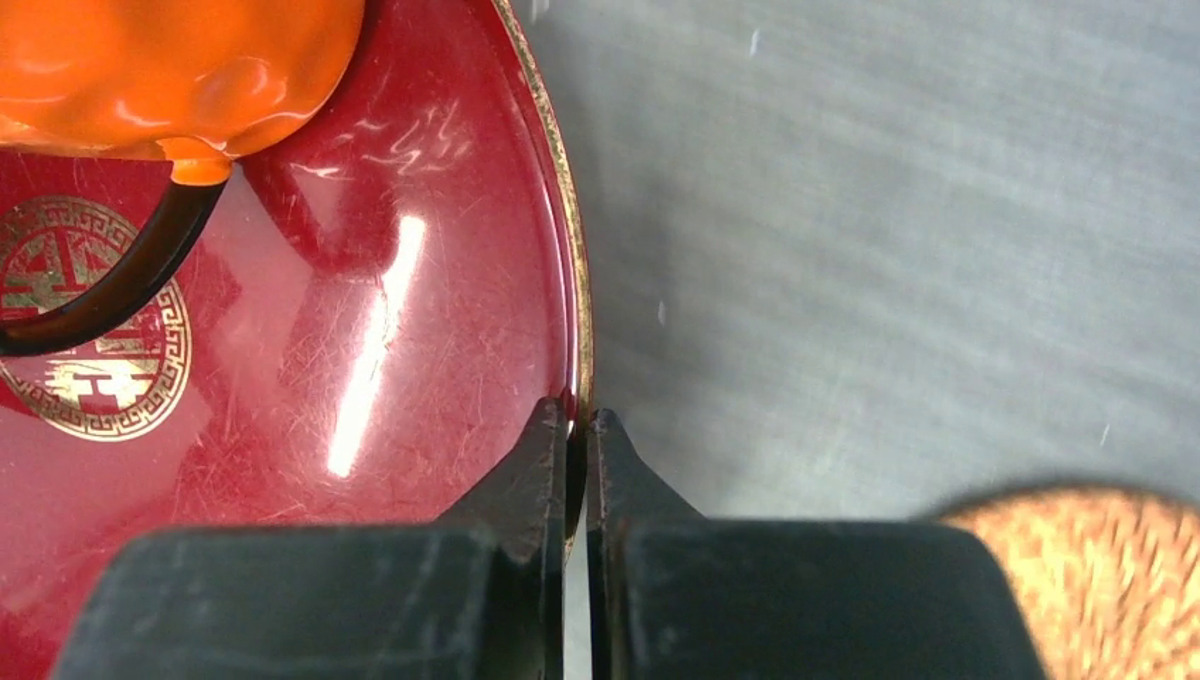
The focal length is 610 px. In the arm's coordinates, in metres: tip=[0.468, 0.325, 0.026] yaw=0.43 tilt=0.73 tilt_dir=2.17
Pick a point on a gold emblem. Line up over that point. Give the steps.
Gold emblem: pixel (102, 390)
Spot straight below the gripper: (584, 414)
Error right in the image: about -0.133 m
Error up in the image: about 0.003 m
Image right, in the arm's axes = (cos(yaw), sin(yaw)) = (cos(0.43), sin(0.43)) = (0.909, 0.417)
Image up, in the arm's axes = (-sin(yaw), cos(yaw)) = (-0.417, 0.909)
Move = error right * image right + error up * image up = -0.133 * (0.909, 0.417) + 0.003 * (-0.417, 0.909) = (-0.122, -0.053) m
Goal = tip + move = (0.468, 0.325) + (-0.122, -0.053) = (0.346, 0.272) m
Length of the move = sqrt((-0.122)^2 + (-0.053)^2) = 0.133 m
Lined up to begin with (within 0.02 m)? 0.133 >= 0.02, so no
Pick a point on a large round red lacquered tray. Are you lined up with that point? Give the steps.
Large round red lacquered tray: pixel (310, 395)
Spot straight below the gripper: (584, 414)
Error right in the image: about -0.071 m
Error up in the image: about 0.004 m
Image right, in the arm's axes = (cos(yaw), sin(yaw)) = (cos(0.43), sin(0.43)) = (0.909, 0.417)
Image up, in the arm's axes = (-sin(yaw), cos(yaw)) = (-0.417, 0.909)
Move = error right * image right + error up * image up = -0.071 * (0.909, 0.417) + 0.004 * (-0.417, 0.909) = (-0.066, -0.026) m
Goal = tip + move = (0.468, 0.325) + (-0.066, -0.026) = (0.402, 0.299) m
Length of the move = sqrt((-0.066)^2 + (-0.026)^2) = 0.071 m
Lined up (within 0.02 m)? 0.071 >= 0.02, so no
